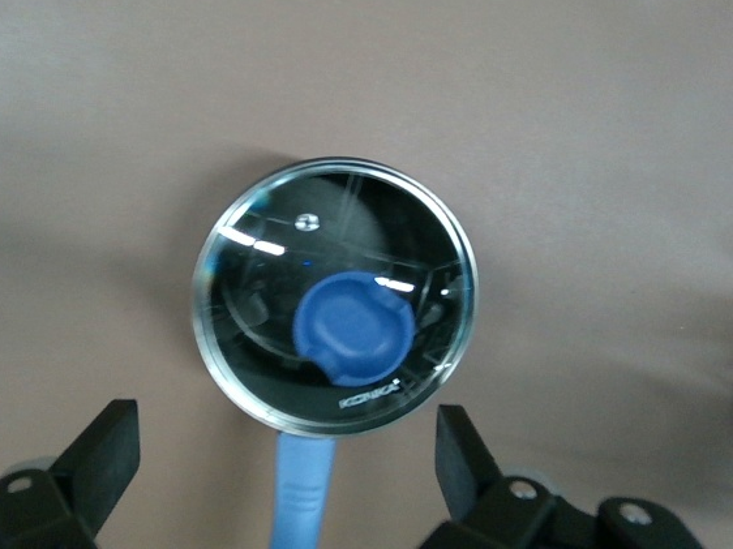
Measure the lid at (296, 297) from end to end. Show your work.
Actual size ~ 16.7 cm
Edges: (194, 297), (475, 297)
Apparent size = 475 - 194 = 281 px
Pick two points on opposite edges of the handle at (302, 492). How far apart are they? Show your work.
Actual size ~ 3.4 cm
Edges: (274, 490), (327, 495)
Apparent size = sqrt((327 - 274)**2 + (495 - 490)**2) = 53 px
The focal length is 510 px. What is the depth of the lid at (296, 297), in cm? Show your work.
Depth = focal length * actual size / apparent size = 510 * 16.7 / 281 = 30.3 cm
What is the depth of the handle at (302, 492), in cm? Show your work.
Depth = focal length * actual size / apparent size = 510 * 3.4 / 53 = 32.7 cm
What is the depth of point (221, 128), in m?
0.359
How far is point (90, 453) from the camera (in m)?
0.120
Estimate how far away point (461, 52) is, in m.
0.370
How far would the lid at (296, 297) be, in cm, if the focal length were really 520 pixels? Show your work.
Depth = focal length * actual size / apparent size = 520 * 16.7 / 281 = 30.9 cm
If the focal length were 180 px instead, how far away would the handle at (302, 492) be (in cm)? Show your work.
Depth = focal length * actual size / apparent size = 180 * 3.4 / 53 = 11.5 cm
